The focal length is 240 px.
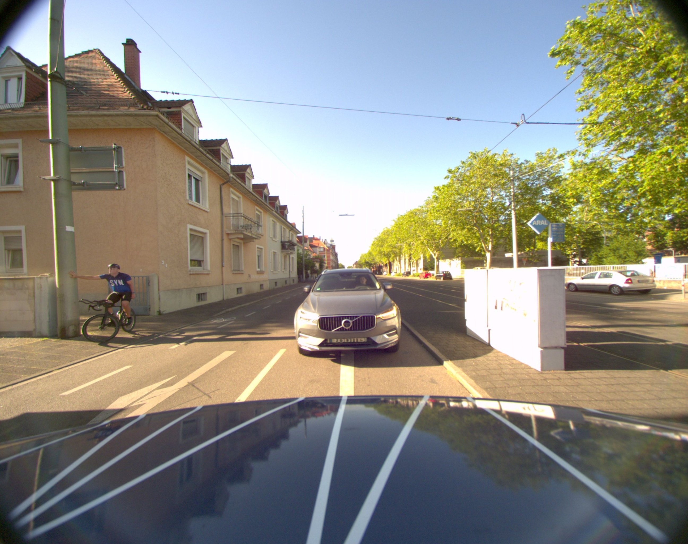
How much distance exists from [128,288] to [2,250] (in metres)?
8.11

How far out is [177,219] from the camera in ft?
34.2

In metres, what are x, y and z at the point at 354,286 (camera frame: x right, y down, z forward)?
(0.27, 0.35, 7.40)

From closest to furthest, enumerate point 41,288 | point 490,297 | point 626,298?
1. point 490,297
2. point 41,288
3. point 626,298

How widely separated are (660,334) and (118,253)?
53.4 ft

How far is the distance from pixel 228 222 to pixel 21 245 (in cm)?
789

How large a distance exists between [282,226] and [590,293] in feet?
86.3

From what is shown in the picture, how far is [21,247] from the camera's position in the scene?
935 centimetres

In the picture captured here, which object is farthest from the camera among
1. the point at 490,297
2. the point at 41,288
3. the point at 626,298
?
the point at 626,298

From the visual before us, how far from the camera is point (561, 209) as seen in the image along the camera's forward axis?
2371 cm

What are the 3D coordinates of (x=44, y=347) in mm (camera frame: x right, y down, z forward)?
(-6977, 1689, 5612)

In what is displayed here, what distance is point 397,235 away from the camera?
58.9 meters

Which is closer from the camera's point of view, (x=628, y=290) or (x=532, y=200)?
(x=628, y=290)

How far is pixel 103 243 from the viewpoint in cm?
920

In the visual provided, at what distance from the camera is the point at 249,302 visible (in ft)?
46.0

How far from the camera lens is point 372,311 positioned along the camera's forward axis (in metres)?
4.15

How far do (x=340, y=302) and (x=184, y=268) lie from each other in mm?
9423

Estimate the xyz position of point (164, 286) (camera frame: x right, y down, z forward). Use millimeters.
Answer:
(-7198, 458, 9631)

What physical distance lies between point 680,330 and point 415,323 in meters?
5.90

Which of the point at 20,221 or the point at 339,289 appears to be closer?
the point at 339,289

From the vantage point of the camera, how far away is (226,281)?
14469mm

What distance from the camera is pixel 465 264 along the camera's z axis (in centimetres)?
4358

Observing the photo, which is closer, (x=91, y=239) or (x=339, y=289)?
(x=339, y=289)
